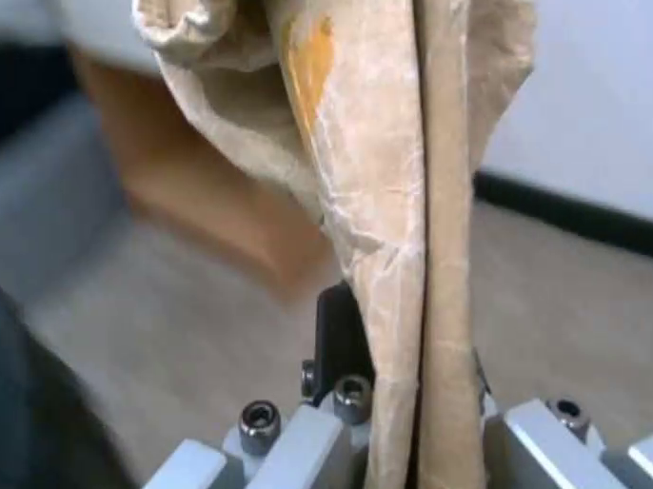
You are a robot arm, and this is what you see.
Report the depth value at the spot at pixel (600, 285).
1. 67.7 cm
2. 121.6 cm
3. 37.7 cm
4. 21.0 cm
1.
Report the depth value at the spot at pixel (540, 129).
1. 38.2 cm
2. 71.9 cm
2.
Report the depth value at the spot at pixel (119, 354).
1. 18.2 cm
2. 9.1 cm
3. 73.0 cm
4. 36.5 cm
3.
